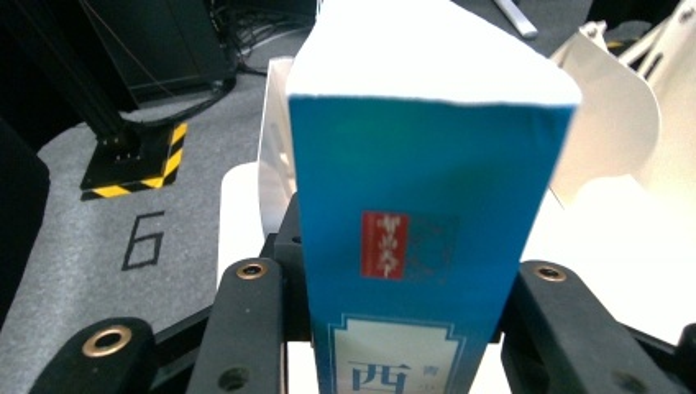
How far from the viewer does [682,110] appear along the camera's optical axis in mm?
300

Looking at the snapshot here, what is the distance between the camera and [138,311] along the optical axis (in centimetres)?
98.9

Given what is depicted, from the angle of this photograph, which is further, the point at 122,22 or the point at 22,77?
the point at 122,22

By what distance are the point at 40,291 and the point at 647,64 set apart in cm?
144.8

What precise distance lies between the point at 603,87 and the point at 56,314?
1325 millimetres

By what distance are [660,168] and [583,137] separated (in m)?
0.111

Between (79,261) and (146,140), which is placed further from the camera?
(146,140)

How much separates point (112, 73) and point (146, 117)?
25.9 centimetres

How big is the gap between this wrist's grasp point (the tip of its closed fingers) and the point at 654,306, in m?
0.304

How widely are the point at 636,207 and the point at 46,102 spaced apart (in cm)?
160.2

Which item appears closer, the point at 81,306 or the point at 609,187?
the point at 609,187

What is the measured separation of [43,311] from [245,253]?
105.2 cm

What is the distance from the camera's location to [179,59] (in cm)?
142.3

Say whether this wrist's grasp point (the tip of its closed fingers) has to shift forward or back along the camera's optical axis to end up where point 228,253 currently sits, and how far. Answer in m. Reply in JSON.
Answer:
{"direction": "forward", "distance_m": 0.238}

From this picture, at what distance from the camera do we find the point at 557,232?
13.12 inches

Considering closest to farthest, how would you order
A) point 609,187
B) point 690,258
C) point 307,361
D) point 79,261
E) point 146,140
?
point 307,361
point 690,258
point 609,187
point 79,261
point 146,140

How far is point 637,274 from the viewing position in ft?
0.991

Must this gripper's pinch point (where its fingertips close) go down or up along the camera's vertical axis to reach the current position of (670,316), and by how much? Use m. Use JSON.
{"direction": "down", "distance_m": 0.087}

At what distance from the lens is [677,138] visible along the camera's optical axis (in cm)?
30.8

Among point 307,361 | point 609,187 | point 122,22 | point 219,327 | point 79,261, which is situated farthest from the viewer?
point 122,22

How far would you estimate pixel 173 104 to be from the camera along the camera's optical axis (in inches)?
61.00

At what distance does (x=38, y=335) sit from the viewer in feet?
3.184

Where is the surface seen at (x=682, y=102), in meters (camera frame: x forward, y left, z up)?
(0.299, -0.282, 0.080)

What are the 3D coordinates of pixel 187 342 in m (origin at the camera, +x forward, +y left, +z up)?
(0.069, 0.031, -0.028)

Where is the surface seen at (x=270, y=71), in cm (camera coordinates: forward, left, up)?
(24.4, 5.3, 8.6)

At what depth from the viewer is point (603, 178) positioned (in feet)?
0.911

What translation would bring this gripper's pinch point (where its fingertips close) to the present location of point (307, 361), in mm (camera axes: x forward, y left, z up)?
(168, 41, -123)
